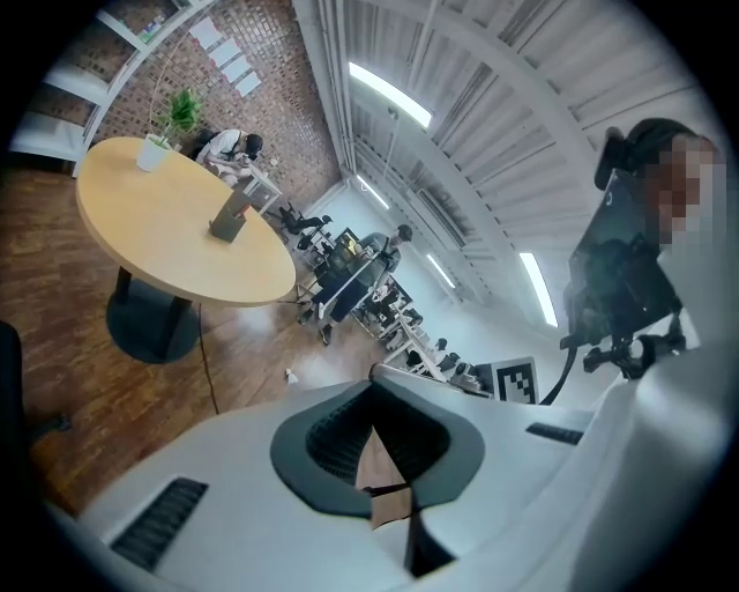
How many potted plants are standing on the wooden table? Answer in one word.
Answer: One
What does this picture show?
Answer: A wide fisheye view from a gripper shows an office-like room with a light wooden table, a potted plant, a brick wall, and people among desks and equipment.
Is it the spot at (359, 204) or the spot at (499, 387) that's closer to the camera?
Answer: The spot at (499, 387)
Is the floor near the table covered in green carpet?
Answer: No, the floor near the table is brown and looks like wood.
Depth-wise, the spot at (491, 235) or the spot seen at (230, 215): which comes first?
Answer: The spot seen at (230, 215)
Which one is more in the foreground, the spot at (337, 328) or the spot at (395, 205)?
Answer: The spot at (337, 328)
